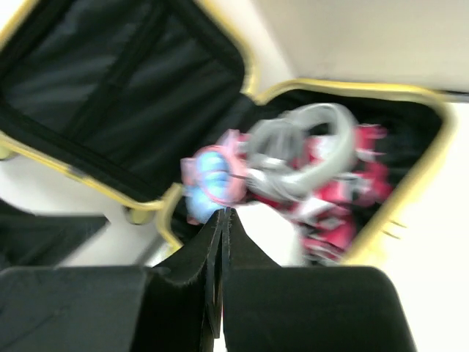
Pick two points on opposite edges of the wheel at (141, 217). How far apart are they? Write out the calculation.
Real size ≈ 6.1 cm
Endpoints: (125, 214), (151, 219)
Size in the image = √((151 − 125)² + (219 − 214)²) = 26 px
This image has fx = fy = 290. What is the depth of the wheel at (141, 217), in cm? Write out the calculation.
Distance = focal length × real size / size in the image = 290 × 6.1 / 26 = 68.0 cm
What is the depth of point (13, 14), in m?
0.427
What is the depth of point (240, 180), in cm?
48.8
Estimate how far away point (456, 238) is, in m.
0.370
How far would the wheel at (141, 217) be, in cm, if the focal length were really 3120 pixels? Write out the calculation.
Distance = focal length × real size / size in the image = 3120 × 6.1 / 26 = 732.0 cm
